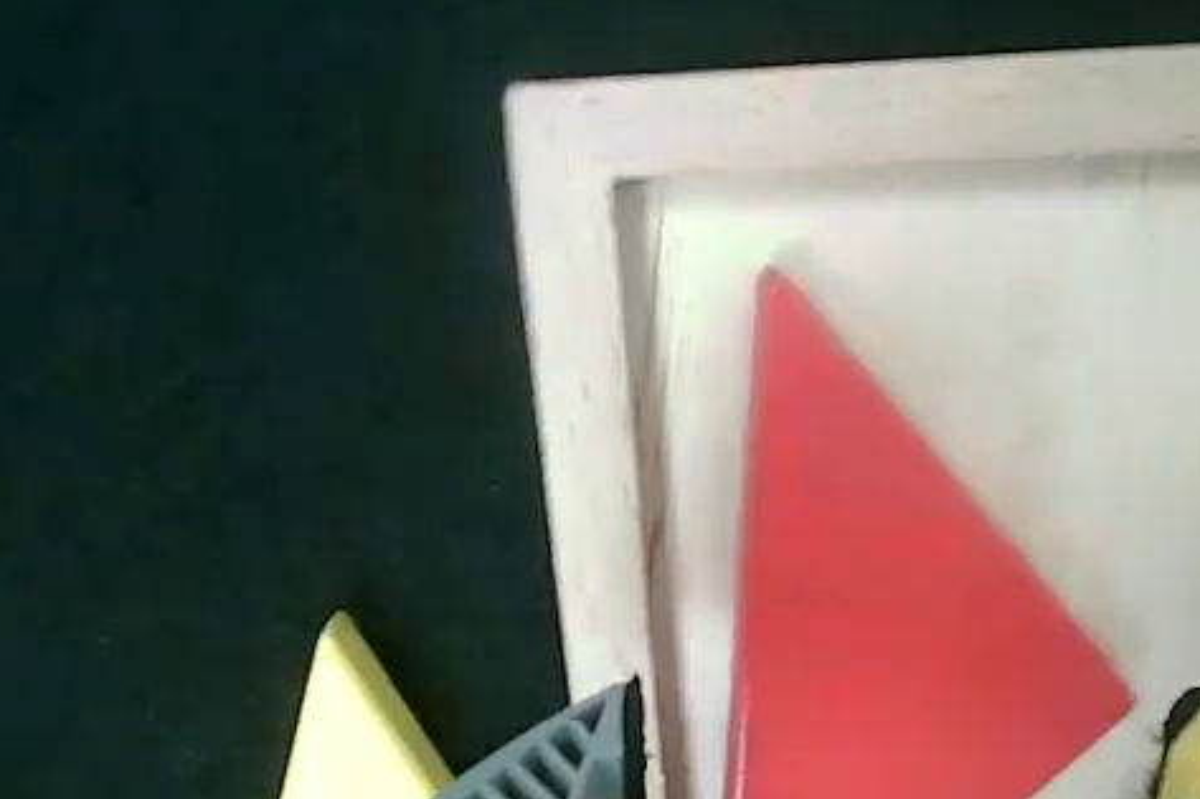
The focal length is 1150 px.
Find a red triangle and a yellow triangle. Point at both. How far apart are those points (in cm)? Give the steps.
Red triangle: pixel (868, 686), depth ≈ 13.1 cm
Yellow triangle: pixel (336, 764), depth ≈ 13.7 cm
Offset across the image ≈ 6.3 cm
Depth offset = 13.7 - 13.1 = 0.6 cm
Distance = √(offset across the image² + depth offset²) = √(6.3² + 0.6²) = 6.3 cm
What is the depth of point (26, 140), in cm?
11.9
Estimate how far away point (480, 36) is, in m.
0.117
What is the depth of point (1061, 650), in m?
0.132
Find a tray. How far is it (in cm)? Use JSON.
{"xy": [983, 115], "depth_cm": 11.9}
